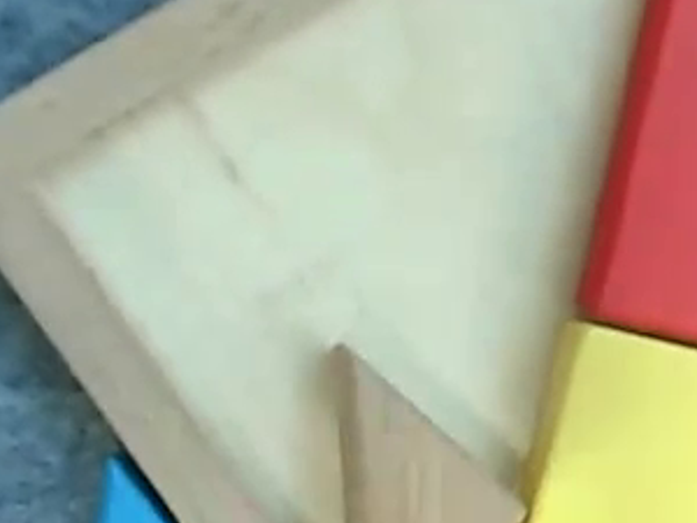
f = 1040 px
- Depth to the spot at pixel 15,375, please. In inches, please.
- Close to 5.6 inches.
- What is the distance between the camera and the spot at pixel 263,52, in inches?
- It's roughly 5.4 inches from the lens.
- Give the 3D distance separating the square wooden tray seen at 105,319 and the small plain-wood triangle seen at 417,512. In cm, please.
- approx 4.7 centimetres
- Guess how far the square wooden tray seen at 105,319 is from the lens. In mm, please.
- 136 millimetres, roughly.
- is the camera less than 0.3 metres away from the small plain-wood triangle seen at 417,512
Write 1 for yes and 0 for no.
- 1
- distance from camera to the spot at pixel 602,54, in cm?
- That's 14.5 centimetres.
